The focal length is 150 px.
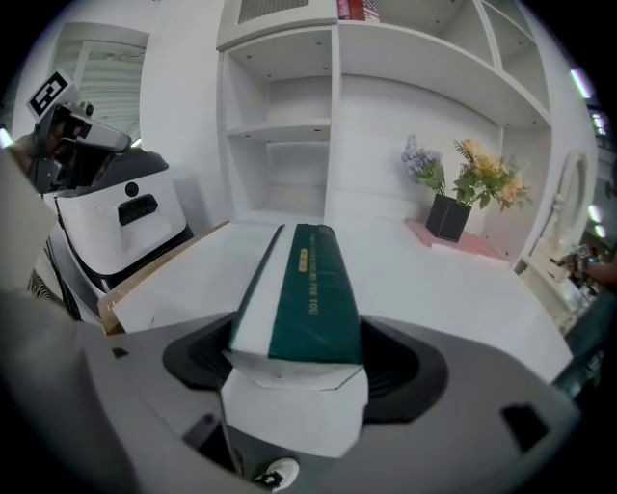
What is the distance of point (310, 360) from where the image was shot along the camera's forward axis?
0.216ft

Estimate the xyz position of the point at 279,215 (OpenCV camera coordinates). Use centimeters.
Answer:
(-7.5, -9.7, 44.7)

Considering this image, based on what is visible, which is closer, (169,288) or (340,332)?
(340,332)

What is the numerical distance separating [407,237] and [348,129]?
40.2cm

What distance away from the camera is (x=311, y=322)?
0.278 ft

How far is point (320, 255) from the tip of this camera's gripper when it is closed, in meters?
0.056

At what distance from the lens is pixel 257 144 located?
1.386 ft

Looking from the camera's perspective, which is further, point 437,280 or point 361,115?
point 361,115

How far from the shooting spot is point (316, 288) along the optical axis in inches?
4.15

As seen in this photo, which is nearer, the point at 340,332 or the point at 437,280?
the point at 340,332

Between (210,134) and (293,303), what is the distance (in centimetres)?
80.4

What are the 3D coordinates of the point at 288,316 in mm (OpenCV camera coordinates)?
(-9, 44, 87)

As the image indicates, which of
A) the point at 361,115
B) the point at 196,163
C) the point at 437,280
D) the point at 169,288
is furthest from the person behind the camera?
the point at 196,163

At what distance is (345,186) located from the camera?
1.660 ft

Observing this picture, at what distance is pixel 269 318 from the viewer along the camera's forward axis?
0.276 ft

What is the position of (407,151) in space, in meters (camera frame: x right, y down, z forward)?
(0.298, -0.271, 0.322)

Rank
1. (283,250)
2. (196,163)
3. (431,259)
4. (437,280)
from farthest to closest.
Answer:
(196,163) > (431,259) > (437,280) > (283,250)

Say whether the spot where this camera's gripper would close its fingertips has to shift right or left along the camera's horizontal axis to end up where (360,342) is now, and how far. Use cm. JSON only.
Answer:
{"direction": "right", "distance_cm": 4.1}

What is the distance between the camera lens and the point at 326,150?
0.460 meters

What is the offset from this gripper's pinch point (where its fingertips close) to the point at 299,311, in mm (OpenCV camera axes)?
(4, -11, -15)

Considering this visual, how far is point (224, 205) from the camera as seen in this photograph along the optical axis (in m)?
0.674

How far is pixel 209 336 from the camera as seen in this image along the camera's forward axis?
65 mm

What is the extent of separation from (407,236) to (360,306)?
31.8 cm

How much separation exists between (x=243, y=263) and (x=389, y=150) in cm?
56.4

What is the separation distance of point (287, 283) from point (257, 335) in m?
0.043

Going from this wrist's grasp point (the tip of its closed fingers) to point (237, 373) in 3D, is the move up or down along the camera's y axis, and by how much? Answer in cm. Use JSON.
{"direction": "down", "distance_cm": 7.4}

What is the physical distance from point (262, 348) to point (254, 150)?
0.528m
